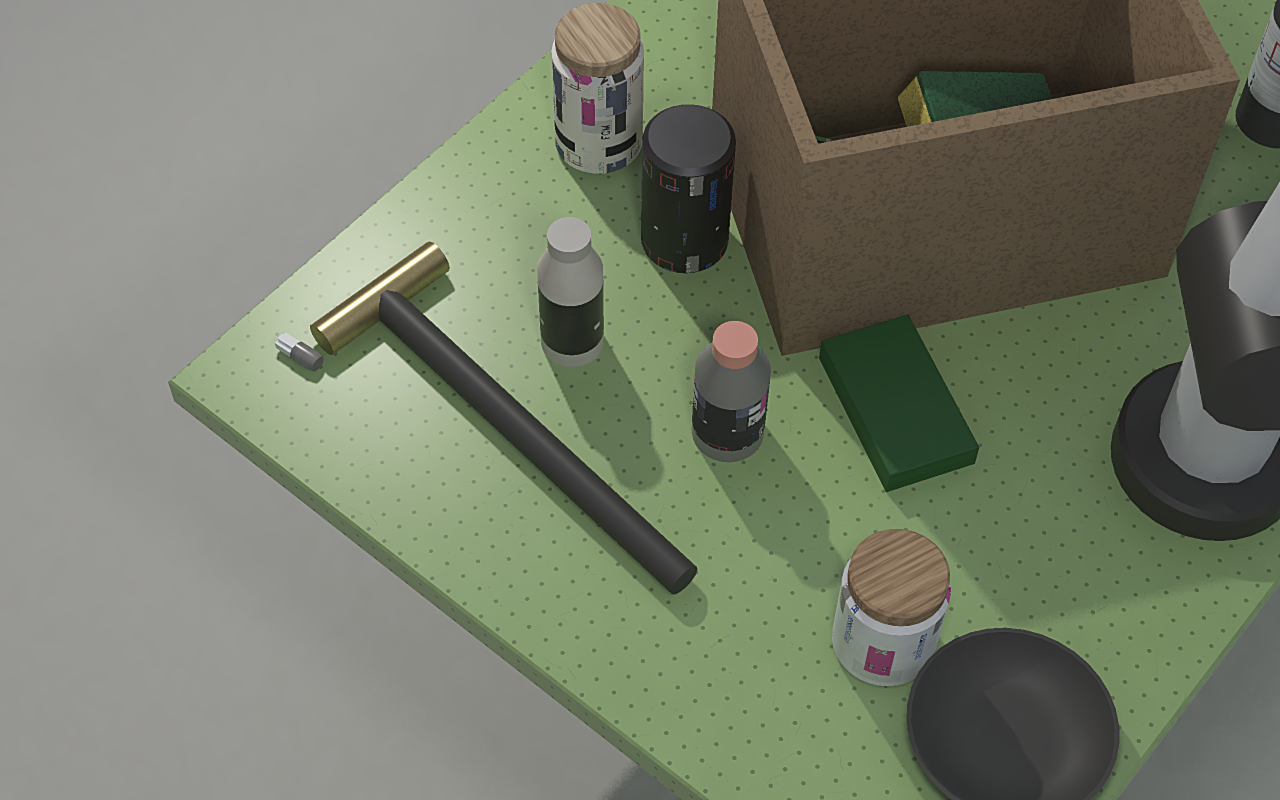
distance from camera to the can seen at (687, 187)? Measure in feet. Roughly is fine. Return JSON. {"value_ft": 5}
Camera distance of the box seen at (898, 403)? Measure in feet. Roughly is fine. Return JSON. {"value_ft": 5}
In this picture, how far from the camera is the surface at (316, 689)? Measure in feet. Roughly is fine. Return JSON. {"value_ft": 7}
